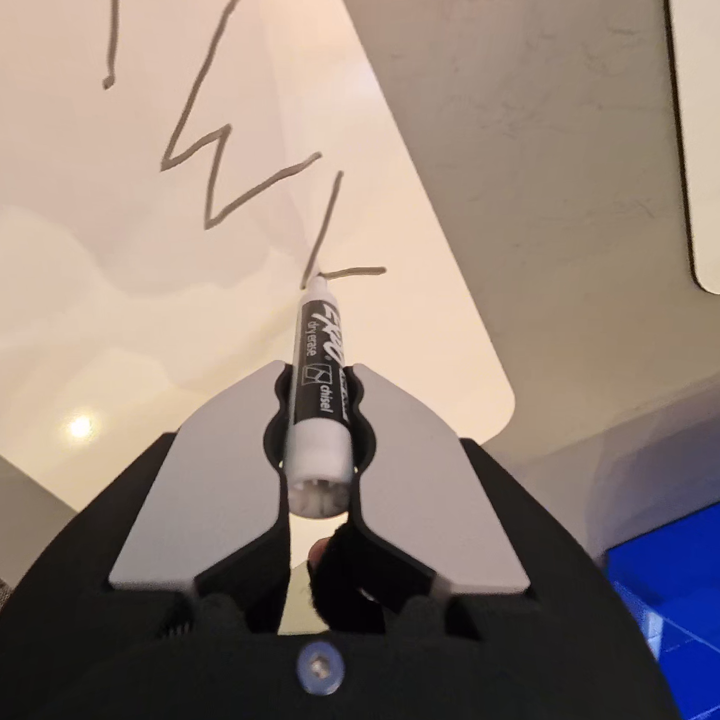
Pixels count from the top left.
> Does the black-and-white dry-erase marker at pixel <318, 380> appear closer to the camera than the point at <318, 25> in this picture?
yes
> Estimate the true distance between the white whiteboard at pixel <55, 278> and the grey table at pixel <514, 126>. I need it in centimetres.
About 20.7 centimeters apart.
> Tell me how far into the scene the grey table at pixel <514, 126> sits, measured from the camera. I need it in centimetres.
The depth is 19.4 centimeters.
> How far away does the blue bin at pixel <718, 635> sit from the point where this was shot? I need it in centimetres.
Roughly 24.5 centimeters from the viewpoint.
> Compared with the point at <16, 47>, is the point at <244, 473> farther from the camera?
no
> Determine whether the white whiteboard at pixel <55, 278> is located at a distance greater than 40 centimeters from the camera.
no
